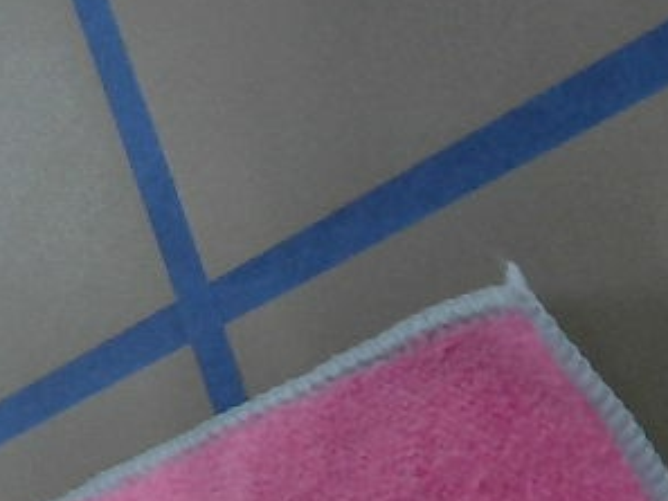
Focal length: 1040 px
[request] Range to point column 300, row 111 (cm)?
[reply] 21.7
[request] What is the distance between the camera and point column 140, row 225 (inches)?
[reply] 9.6
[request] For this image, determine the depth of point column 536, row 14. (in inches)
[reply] 7.4
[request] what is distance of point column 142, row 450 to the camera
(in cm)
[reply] 24.3
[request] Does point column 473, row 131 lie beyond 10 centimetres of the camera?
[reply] Yes.
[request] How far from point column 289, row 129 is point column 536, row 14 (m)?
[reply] 0.059
